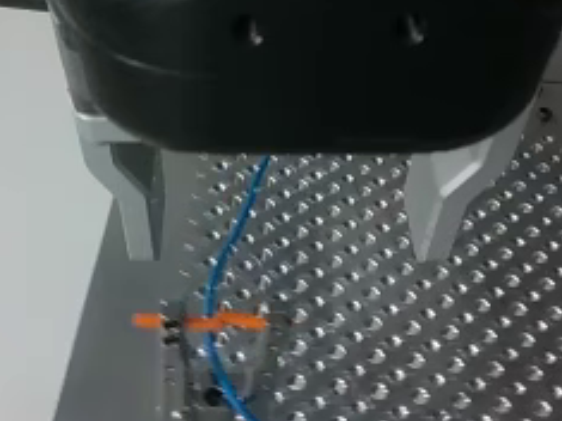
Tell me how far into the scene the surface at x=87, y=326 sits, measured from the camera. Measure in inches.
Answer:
about 14.3 inches
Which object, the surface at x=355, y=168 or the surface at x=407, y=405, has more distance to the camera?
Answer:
the surface at x=355, y=168
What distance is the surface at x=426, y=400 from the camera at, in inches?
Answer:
about 14.2 inches
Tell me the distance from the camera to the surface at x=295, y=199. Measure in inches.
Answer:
about 17.5 inches
